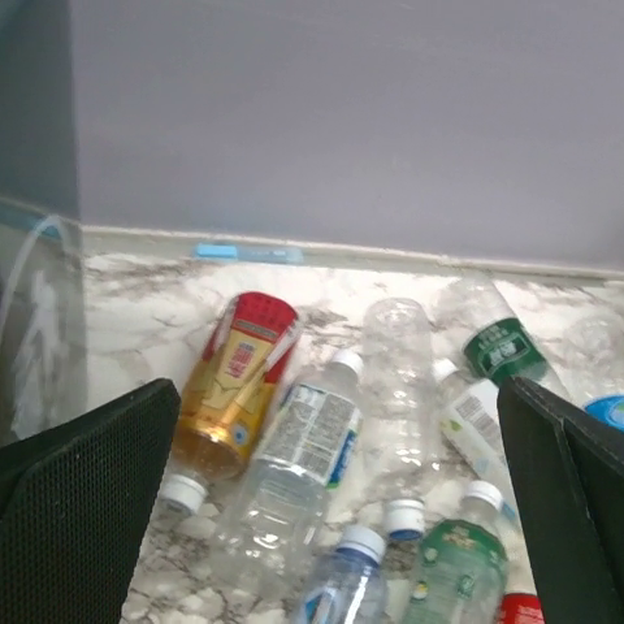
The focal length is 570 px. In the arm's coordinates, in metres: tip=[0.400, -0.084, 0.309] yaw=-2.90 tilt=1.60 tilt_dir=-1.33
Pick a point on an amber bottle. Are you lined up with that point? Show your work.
Amber bottle: pixel (237, 384)
Spot straight below the gripper: below the image
Offset right in the image ≈ -0.026 m
Offset up in the image ≈ 0.157 m
Image right, in the arm's axes = (cos(yaw), sin(yaw)) = (cos(-2.90), sin(-2.90)) = (-0.971, -0.239)
Image up, in the arm's axes = (-sin(yaw), cos(yaw)) = (0.239, -0.971)
Move = offset right × image right + offset up × image up = -0.026 × (-0.971, -0.239) + 0.157 × (0.239, -0.971) = (0.063, -0.146) m
New position = tip + move = (0.400, -0.084) + (0.063, -0.146) = (0.463, -0.230) m
Length of the move = √(0.063² + (-0.146)²) = 0.159 m
Lined up (within 0.02 m)? 0.159 ≥ 0.02, so no
